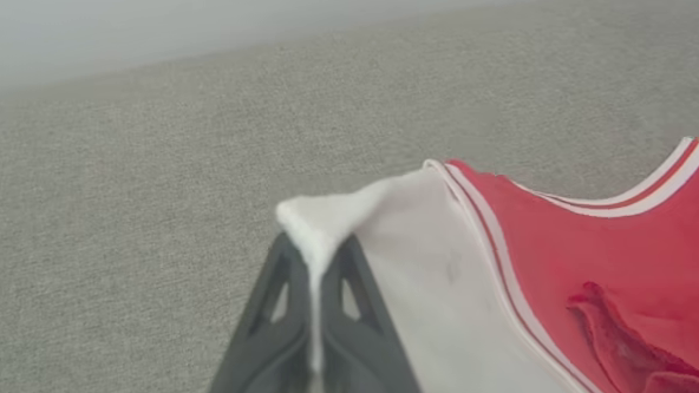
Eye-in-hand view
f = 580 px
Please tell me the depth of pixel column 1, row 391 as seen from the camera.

Approximately 9.2 in

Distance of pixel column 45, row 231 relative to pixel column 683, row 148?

Approximately 13.9 in

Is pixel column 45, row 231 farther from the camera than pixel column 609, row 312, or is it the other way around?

Pixel column 45, row 231

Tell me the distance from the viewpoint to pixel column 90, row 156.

Approximately 13.4 in

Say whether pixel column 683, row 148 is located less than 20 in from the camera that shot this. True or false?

True

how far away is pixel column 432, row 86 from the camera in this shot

Approximately 15.1 in

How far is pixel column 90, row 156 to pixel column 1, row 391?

Approximately 5.9 in

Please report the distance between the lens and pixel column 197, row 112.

Approximately 14.7 in

